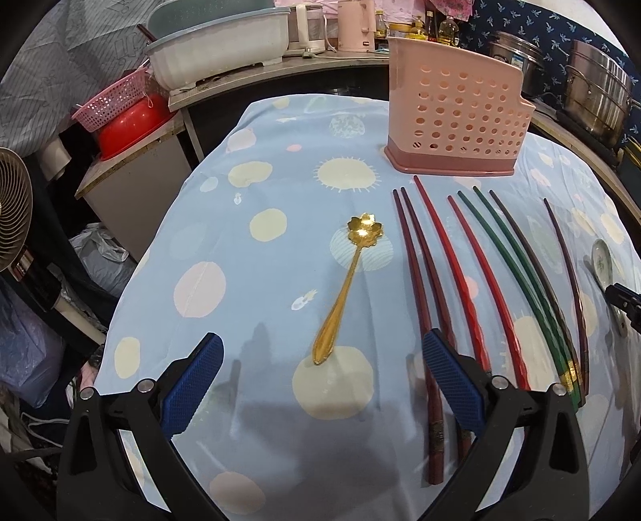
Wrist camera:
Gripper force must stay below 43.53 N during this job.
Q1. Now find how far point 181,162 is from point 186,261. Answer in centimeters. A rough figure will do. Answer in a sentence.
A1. The distance from point 186,261 to point 181,162 is 51 cm.

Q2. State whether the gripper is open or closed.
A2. The gripper is open.

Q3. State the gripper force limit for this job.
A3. 43.53 N

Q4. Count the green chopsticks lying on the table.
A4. Two green chopsticks.

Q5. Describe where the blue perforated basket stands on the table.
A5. The perforated basket on the table is pink, not blue, and it stands at the far edge.

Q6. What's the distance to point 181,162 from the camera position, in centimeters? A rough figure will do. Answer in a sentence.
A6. Looking through the camera, point 181,162 is about 54 cm away.

